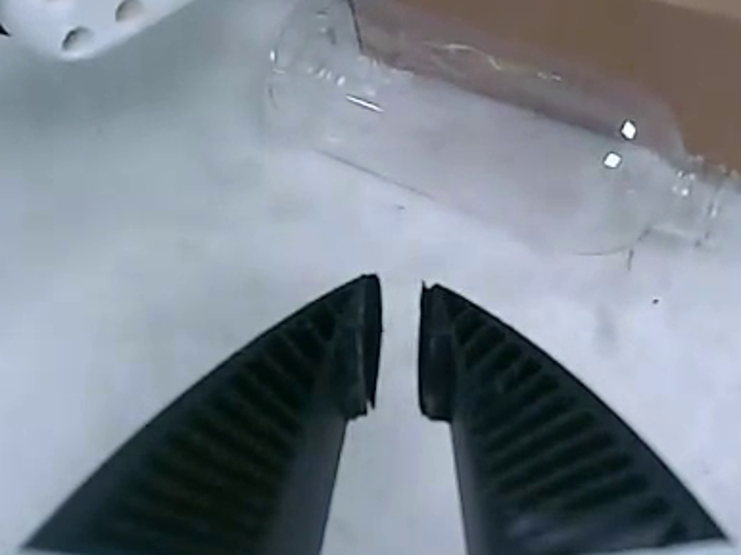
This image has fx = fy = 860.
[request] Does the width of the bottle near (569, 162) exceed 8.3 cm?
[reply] no
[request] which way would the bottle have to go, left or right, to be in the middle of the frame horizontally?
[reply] left
